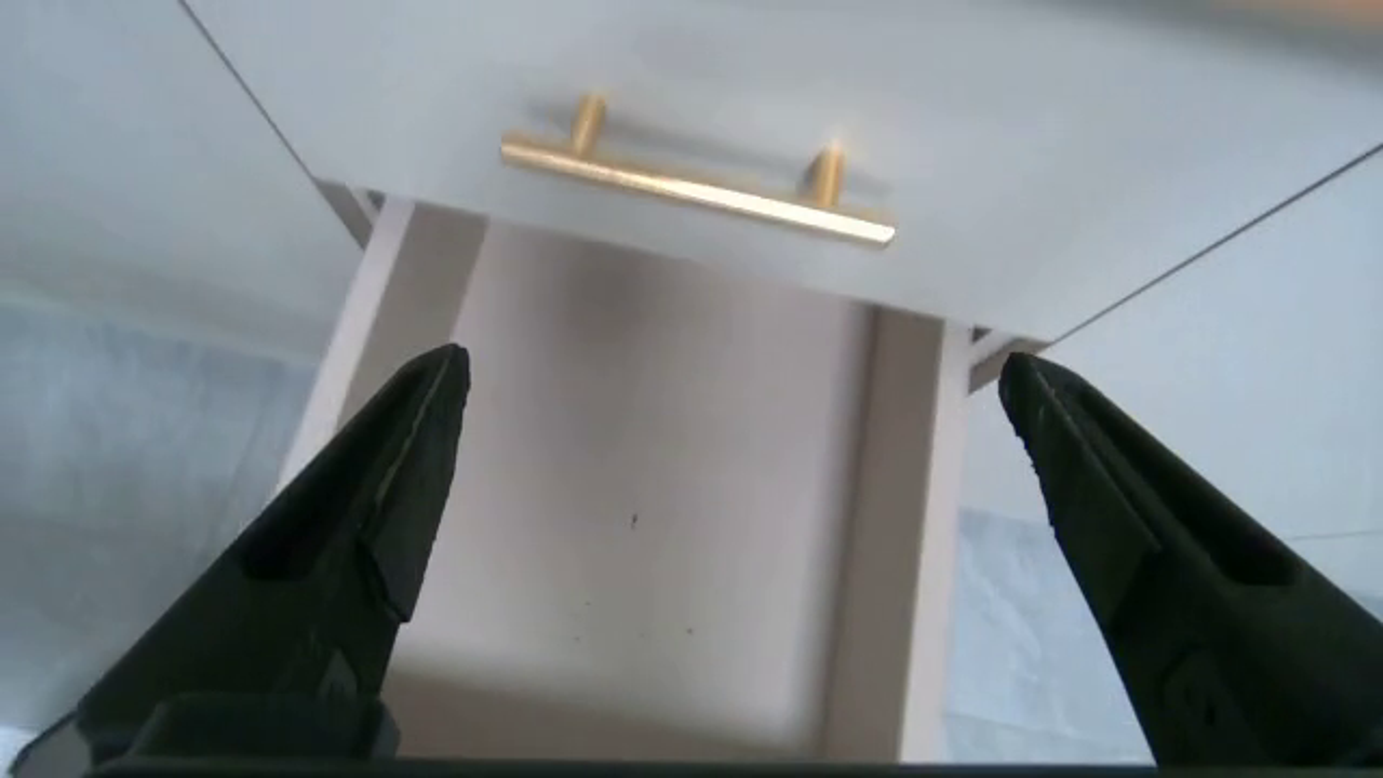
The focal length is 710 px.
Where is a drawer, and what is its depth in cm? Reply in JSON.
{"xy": [1072, 137], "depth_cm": 26.3}
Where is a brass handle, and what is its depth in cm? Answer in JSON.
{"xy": [569, 158], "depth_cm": 27.5}
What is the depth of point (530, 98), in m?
0.29
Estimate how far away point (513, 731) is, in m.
0.46
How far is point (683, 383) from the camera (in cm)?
54.6
